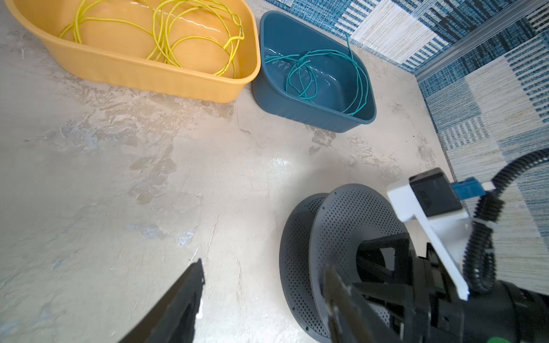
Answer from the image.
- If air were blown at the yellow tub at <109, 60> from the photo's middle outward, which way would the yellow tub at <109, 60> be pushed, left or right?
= left
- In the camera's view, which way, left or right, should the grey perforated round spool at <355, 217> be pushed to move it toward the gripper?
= left
